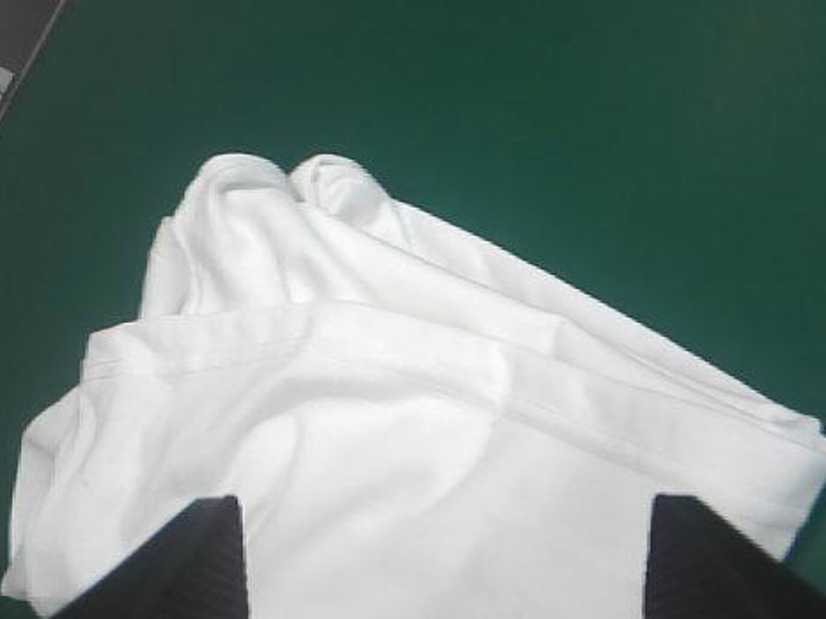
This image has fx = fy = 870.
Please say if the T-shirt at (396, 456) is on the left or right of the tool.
left
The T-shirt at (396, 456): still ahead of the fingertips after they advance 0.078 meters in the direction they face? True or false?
true
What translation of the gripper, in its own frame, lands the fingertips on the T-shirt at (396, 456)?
0.014 meters left, then 0.081 meters down, then 0.175 meters forward
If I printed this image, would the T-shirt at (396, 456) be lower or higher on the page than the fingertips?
higher
